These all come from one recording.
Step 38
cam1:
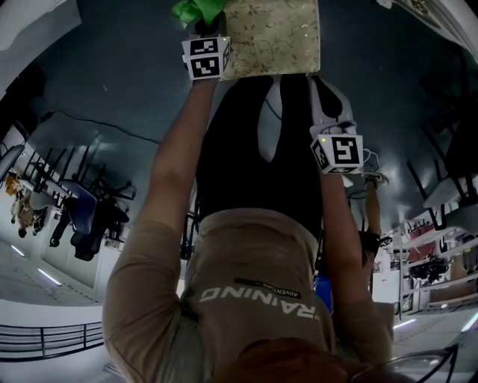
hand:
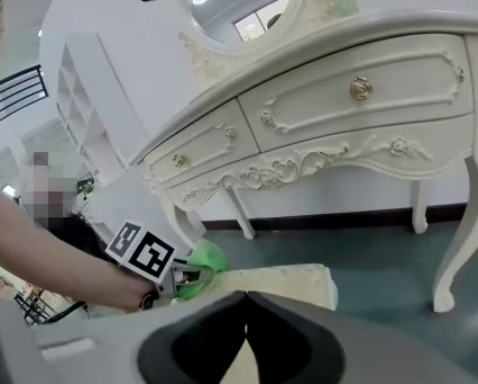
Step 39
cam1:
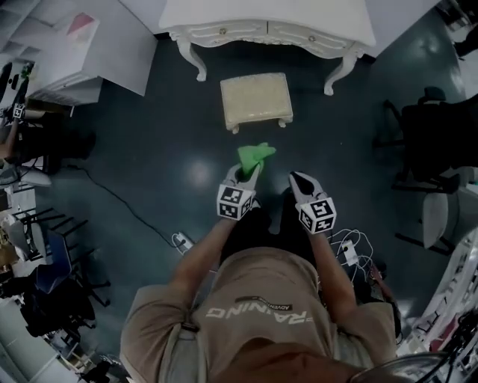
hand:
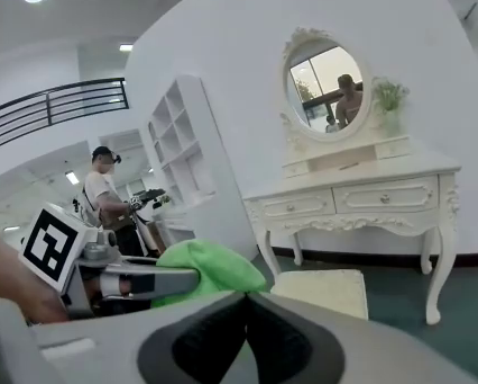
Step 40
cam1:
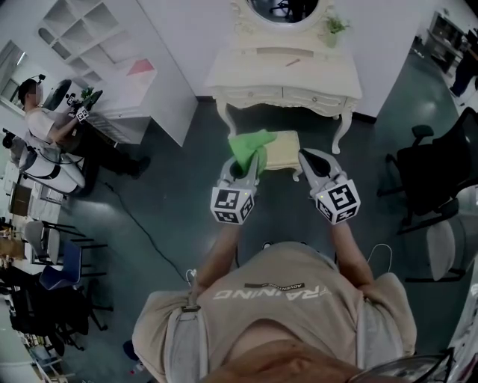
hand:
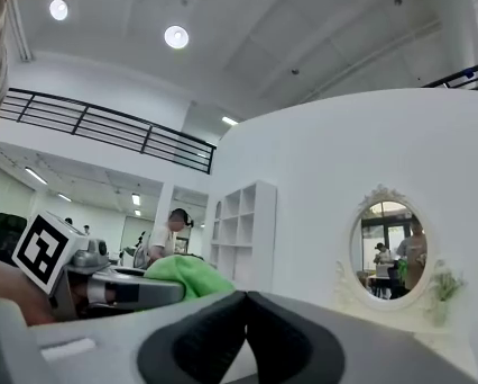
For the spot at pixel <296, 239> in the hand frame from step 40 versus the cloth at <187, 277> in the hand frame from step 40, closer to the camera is the cloth at <187, 277> in the hand frame from step 40.
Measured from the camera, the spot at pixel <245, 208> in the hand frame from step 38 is 1119 mm away.
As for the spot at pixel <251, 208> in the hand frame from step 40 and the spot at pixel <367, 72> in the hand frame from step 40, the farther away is the spot at pixel <367, 72> in the hand frame from step 40.
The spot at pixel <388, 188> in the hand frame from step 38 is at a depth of 602 mm.
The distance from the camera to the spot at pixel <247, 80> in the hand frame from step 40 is 4600 mm.
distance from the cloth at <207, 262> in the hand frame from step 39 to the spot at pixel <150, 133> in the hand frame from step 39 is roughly 2341 mm
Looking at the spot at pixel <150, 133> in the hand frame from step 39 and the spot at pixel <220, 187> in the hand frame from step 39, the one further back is the spot at pixel <150, 133> in the hand frame from step 39.
